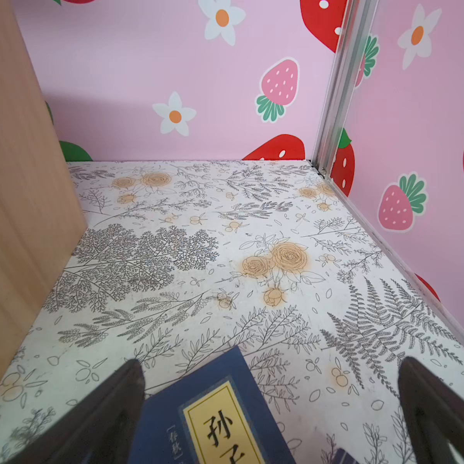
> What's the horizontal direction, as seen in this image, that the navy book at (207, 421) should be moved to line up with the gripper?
right
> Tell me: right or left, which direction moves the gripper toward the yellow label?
left
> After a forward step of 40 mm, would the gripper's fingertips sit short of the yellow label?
no
